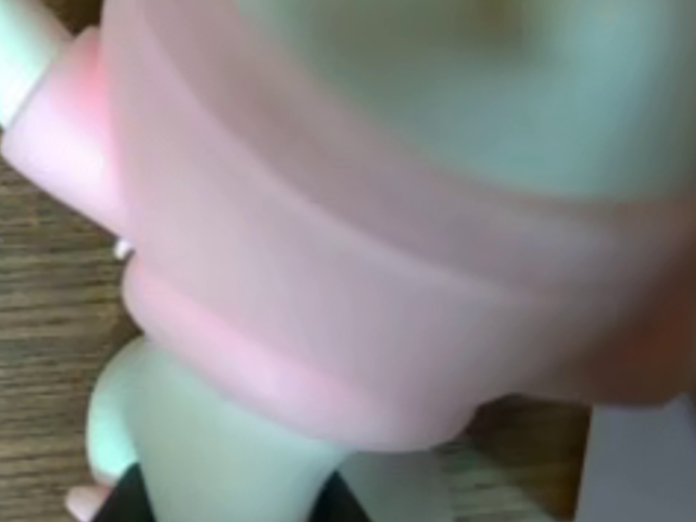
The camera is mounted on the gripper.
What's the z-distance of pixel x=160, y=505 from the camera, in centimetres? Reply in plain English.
The z-distance from the camera to pixel x=160, y=505 is 8.5 centimetres.
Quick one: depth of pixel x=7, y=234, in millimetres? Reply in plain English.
From the viewpoint of this photo, pixel x=7, y=234 is 108 millimetres away.
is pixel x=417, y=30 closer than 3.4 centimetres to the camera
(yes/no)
no
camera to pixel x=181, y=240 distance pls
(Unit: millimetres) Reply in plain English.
Pixel x=181, y=240 lies at roughly 75 millimetres from the camera.
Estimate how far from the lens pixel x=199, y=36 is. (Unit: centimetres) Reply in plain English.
In this image, the depth of pixel x=199, y=36 is roughly 6.9 centimetres.
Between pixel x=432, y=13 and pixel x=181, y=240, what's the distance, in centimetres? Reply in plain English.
The vector from pixel x=432, y=13 to pixel x=181, y=240 has a length of 2.6 centimetres.
